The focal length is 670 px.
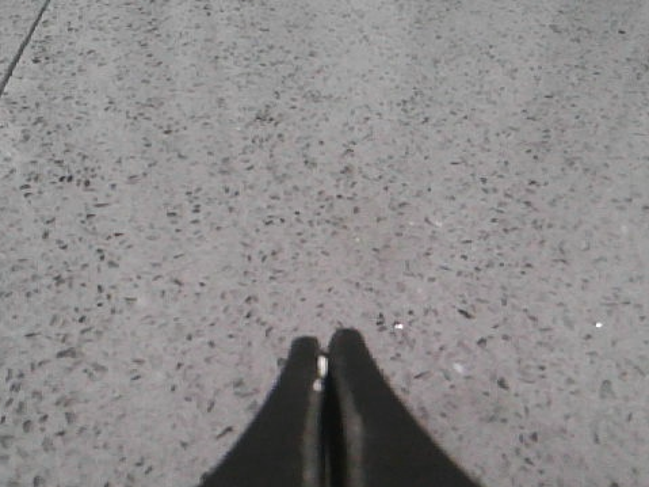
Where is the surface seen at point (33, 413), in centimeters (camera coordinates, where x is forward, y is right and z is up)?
(14.3, -6.1, -3.5)

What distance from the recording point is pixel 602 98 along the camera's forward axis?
25.5cm

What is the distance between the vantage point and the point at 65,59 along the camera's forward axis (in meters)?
0.24

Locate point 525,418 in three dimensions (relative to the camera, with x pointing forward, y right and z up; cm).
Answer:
(15.4, 4.5, -3.9)

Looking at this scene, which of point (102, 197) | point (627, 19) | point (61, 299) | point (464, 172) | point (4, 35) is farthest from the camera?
point (627, 19)

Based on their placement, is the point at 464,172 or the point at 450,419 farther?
the point at 464,172

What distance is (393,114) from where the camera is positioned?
0.23 m

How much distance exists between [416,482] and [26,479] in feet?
0.31

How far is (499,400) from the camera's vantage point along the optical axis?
0.16 m

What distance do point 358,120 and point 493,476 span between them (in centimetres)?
12.7

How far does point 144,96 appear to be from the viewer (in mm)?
226

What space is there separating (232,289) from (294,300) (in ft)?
0.05

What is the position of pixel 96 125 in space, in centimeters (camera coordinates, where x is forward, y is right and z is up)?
(21.2, -7.3, 3.8)

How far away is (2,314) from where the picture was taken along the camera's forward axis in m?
0.16

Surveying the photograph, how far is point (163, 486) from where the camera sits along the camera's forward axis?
13.5cm

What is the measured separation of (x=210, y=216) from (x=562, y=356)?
0.10m

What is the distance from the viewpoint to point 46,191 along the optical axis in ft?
0.62

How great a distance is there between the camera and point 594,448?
0.494ft

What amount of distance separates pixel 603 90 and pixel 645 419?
14.7 cm

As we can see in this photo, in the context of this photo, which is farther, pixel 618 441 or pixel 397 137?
pixel 397 137

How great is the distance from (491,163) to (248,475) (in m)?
0.17

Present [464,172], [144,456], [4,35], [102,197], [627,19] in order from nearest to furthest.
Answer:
[144,456] → [102,197] → [464,172] → [4,35] → [627,19]

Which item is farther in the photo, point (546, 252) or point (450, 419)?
point (546, 252)
